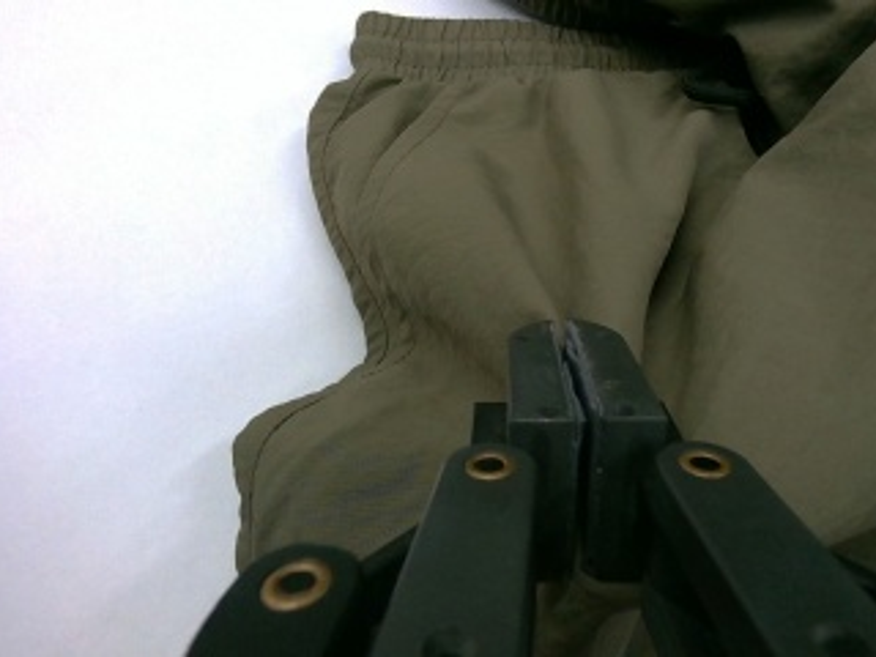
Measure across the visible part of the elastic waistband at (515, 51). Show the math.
Real size ~ 13.8 cm
Endpoints: (354, 42), (677, 61)
Apparent size = sqrt((677 - 354)**2 + (61 - 42)**2) = 324 px
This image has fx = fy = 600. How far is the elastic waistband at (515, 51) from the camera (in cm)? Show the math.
Depth = focal length * real size / apparent size = 600 * 13.8 / 324 = 25.6 cm
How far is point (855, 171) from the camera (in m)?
0.173
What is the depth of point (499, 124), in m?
0.223
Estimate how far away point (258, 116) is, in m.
0.241
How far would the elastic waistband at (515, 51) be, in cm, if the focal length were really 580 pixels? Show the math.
Depth = focal length * real size / apparent size = 580 * 13.8 / 324 = 24.7 cm
